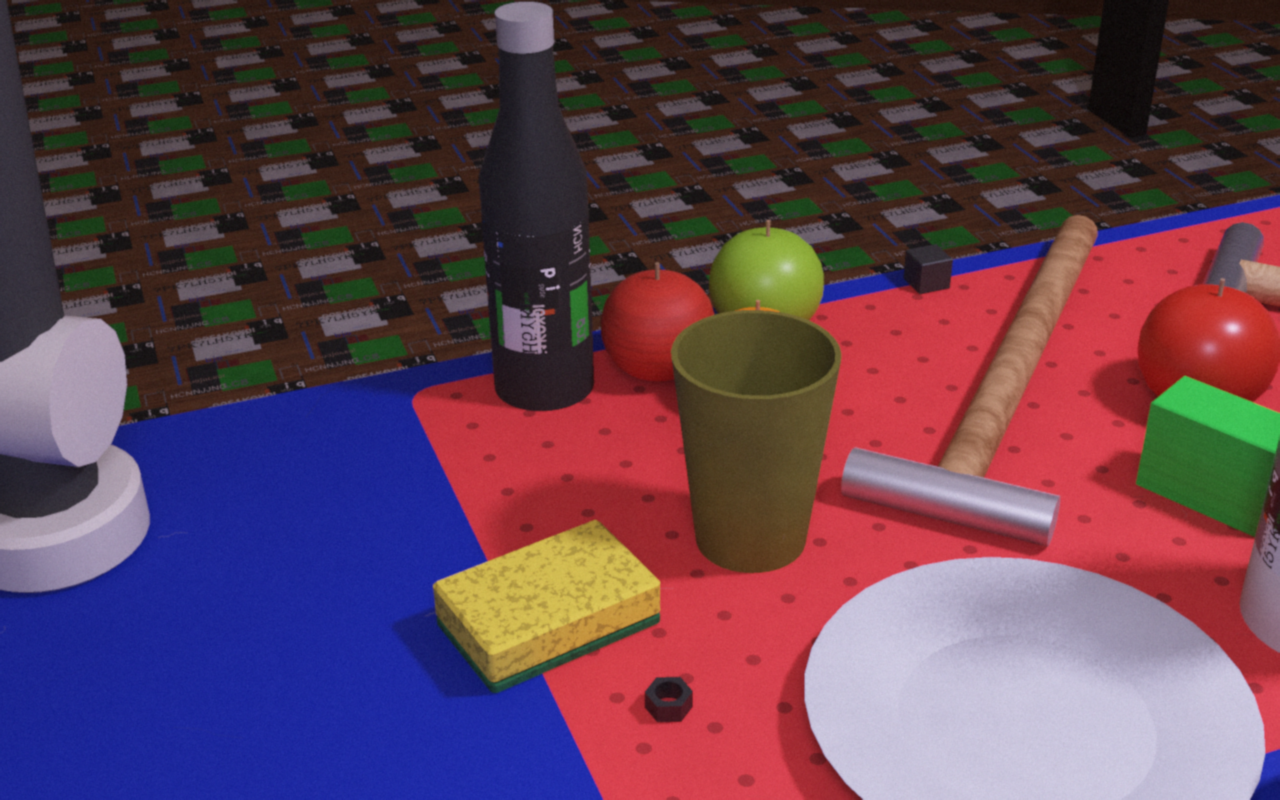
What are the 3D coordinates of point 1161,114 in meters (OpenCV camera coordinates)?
(0.892, -0.488, 2.781)

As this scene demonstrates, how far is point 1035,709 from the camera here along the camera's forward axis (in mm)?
734

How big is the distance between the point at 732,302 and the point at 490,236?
0.165 metres

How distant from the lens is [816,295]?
991 millimetres

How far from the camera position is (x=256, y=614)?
31.63 inches

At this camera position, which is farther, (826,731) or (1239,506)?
(1239,506)

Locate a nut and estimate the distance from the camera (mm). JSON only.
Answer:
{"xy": [668, 691], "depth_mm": 748}

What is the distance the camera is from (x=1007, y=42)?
307.1 cm

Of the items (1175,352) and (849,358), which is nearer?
(1175,352)

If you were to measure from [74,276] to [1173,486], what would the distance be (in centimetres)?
186.7

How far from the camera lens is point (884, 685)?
2.442 feet

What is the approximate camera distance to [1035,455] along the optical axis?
90.6cm

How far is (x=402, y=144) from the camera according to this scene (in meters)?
2.722

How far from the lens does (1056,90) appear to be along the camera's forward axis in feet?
9.430

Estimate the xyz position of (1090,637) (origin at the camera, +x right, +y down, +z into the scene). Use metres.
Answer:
(0.213, 0.112, 0.769)

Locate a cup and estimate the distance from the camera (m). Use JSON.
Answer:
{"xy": [752, 436], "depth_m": 0.766}

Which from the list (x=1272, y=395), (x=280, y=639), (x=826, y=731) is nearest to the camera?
(x=826, y=731)

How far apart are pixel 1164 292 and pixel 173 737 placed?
26.65 inches

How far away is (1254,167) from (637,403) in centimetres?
195.3
